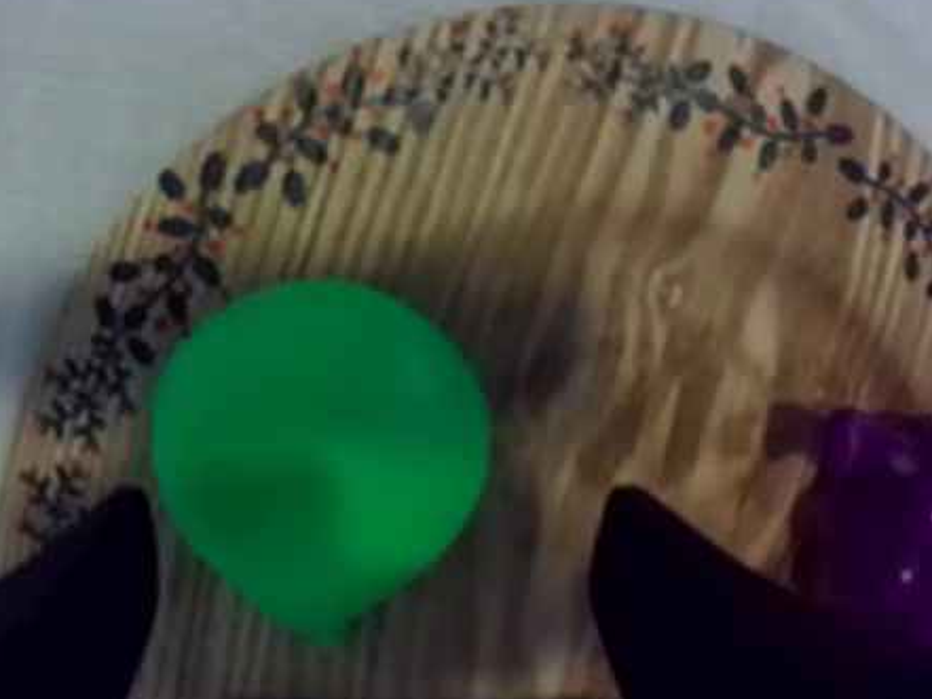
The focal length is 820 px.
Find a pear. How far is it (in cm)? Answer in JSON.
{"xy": [318, 446], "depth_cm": 15.0}
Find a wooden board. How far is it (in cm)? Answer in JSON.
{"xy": [668, 246], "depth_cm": 20.2}
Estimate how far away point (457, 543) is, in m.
0.21
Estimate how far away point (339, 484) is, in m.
0.15
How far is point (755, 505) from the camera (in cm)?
20.9
